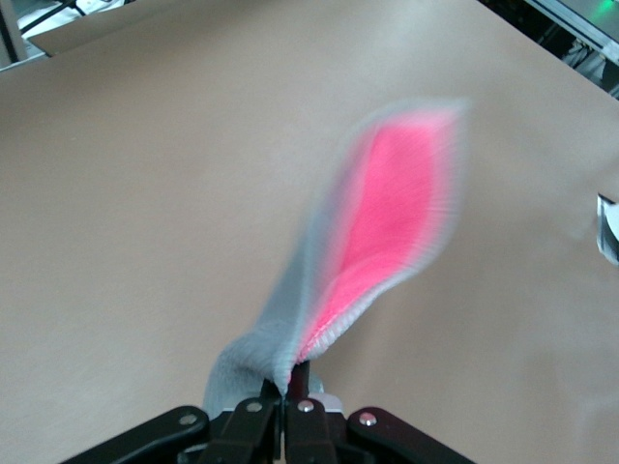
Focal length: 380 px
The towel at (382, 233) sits 21 cm from the camera.
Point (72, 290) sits 35 cm from the camera.
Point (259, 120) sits 55 cm from the camera.
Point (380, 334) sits 44 cm from the camera.
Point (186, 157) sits 47 cm from the camera.
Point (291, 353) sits 15 cm from the camera.
